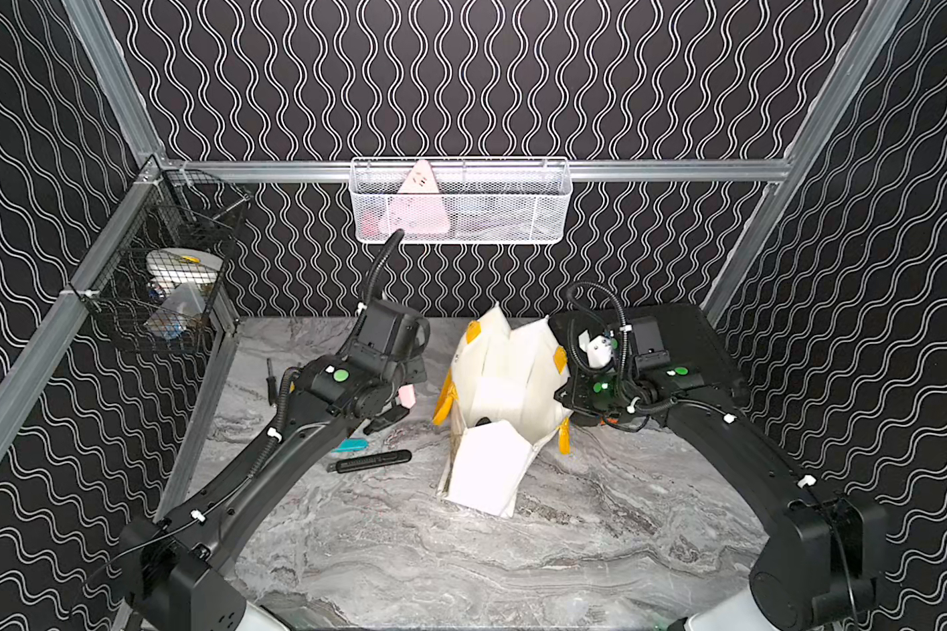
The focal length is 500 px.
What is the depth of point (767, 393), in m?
1.029
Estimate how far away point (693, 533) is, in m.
0.902
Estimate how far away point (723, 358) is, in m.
1.062
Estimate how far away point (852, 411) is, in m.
0.805
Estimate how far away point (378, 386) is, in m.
0.555
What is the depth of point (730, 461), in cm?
60.4
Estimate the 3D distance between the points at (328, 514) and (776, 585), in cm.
70.0
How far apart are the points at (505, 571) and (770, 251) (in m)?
0.842
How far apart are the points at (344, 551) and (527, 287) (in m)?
0.718
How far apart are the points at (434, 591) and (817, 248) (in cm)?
90.7
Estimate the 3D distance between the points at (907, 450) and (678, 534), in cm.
35.2
